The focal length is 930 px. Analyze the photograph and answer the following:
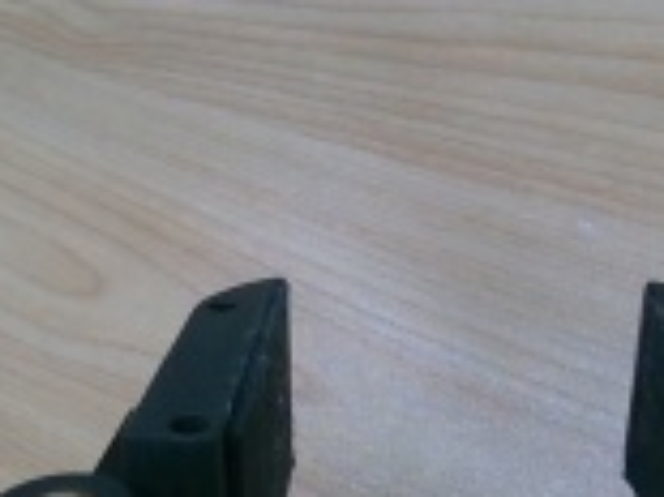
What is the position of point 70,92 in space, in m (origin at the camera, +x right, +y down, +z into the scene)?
(-0.057, -0.034, 0.213)

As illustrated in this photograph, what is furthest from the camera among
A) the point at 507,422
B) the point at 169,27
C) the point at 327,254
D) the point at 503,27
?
the point at 169,27

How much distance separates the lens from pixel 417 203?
0.167m

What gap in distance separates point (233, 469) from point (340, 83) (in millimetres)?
129

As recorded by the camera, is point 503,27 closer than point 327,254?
No

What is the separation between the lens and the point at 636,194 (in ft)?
0.514

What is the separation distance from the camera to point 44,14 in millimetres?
237

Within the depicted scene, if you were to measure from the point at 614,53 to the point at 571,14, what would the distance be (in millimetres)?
15

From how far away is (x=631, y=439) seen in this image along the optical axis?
103 millimetres

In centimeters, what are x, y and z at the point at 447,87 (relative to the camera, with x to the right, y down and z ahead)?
(2.3, -3.1, 18.5)

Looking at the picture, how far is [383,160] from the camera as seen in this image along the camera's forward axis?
0.578 feet

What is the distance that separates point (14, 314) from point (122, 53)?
7.3cm

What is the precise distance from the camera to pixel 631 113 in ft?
0.555

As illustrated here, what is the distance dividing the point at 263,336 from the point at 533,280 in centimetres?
7.0

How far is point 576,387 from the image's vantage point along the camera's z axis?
135 mm

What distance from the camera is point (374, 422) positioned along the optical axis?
140 mm

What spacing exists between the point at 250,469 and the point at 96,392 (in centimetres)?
8.4

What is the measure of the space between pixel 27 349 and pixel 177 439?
0.102 meters

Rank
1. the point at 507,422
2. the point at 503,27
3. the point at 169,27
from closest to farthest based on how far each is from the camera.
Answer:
1. the point at 507,422
2. the point at 503,27
3. the point at 169,27

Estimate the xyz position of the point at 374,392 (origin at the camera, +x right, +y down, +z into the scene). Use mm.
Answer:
(7, 22, 143)

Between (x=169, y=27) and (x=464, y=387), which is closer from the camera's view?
(x=464, y=387)

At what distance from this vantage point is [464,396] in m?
0.139

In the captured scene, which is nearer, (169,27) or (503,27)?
(503,27)
